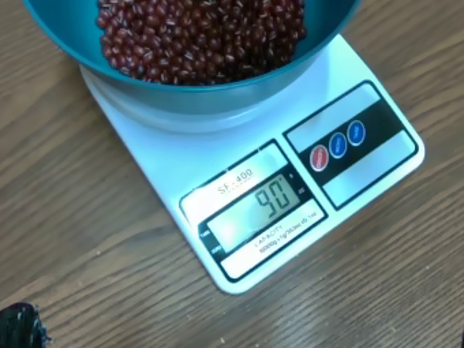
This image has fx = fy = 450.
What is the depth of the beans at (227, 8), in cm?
26.1
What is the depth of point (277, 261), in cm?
24.8
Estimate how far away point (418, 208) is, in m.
0.277
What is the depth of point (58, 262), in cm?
25.5
